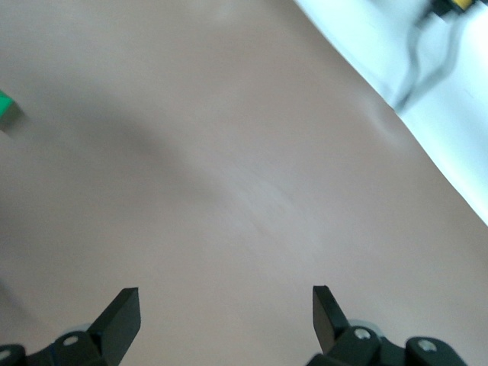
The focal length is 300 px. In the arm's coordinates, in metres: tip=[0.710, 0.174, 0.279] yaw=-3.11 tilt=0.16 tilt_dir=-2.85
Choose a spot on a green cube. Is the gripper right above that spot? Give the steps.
Green cube: pixel (6, 107)
Where the gripper would land: (208, 211)
Offset right in the image ≈ -0.259 m
Offset up in the image ≈ 0.147 m
Image right, in the arm's axes = (cos(yaw), sin(yaw)) = (cos(-3.11), sin(-3.11)) = (-1.000, -0.032)
Image up, in the arm's axes = (-sin(yaw), cos(yaw)) = (0.032, -1.000)
Move = offset right × image right + offset up × image up = -0.259 × (-1.000, -0.032) + 0.147 × (0.032, -1.000) = (0.264, -0.139) m
Target = tip + move = (0.710, 0.174) + (0.264, -0.139) = (0.974, 0.035) m
Length of the move = √(0.264² + (-0.139)²) = 0.298 m
Lined up (within 0.02 m)? 0.298 ≥ 0.02, so no
